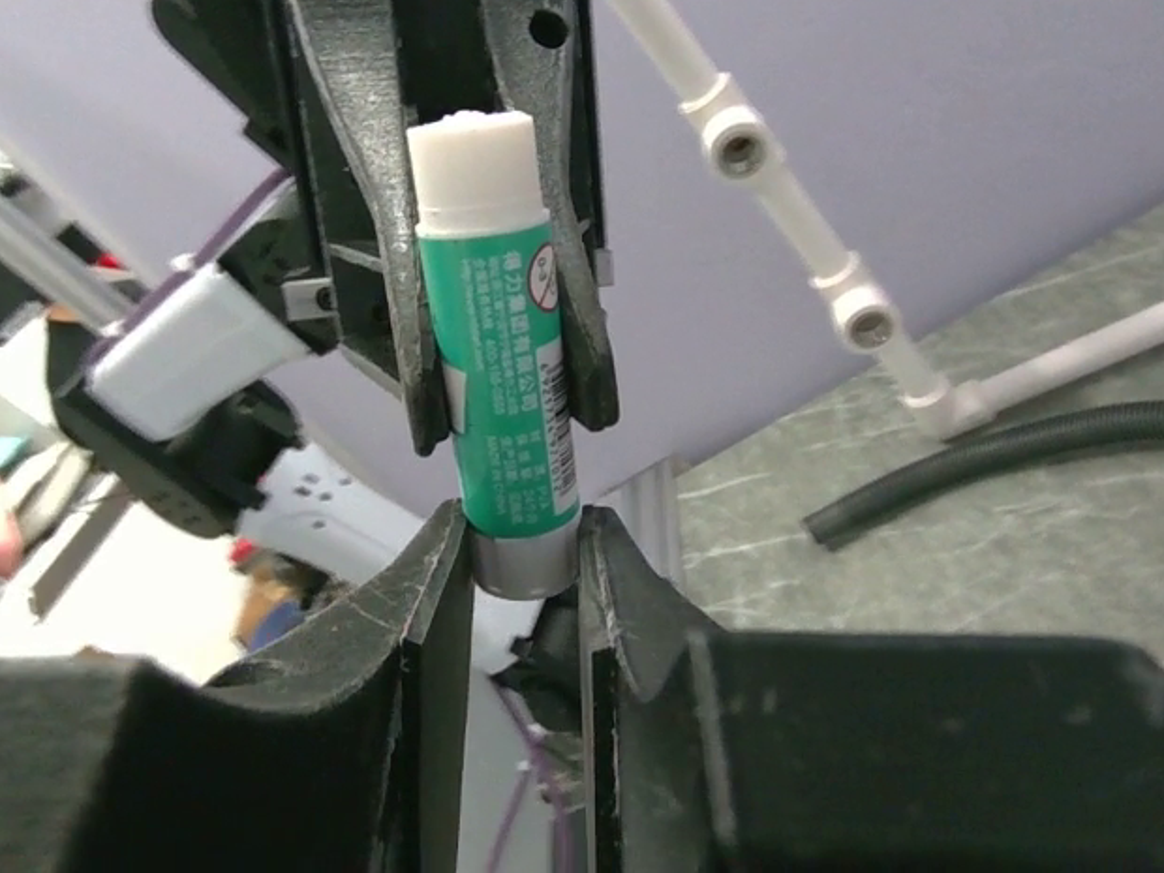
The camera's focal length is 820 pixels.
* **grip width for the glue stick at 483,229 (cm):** 1.7
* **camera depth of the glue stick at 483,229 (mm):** 109
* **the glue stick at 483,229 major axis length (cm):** 7.5
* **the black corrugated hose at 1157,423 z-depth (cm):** 48.7
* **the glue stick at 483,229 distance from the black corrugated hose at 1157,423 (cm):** 52.8
